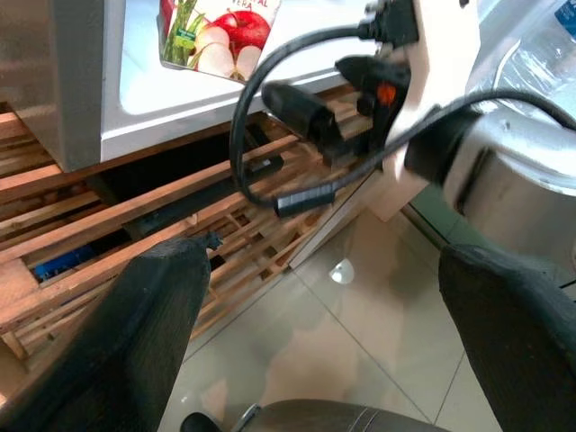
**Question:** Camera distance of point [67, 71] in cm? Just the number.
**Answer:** 17.0

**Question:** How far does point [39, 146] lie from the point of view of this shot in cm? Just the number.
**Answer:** 22.4

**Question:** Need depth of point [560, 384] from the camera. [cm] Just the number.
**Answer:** 5.9

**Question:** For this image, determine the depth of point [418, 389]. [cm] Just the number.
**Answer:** 94.6

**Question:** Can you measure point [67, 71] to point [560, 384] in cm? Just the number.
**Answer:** 20.9

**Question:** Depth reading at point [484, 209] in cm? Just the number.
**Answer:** 18.5

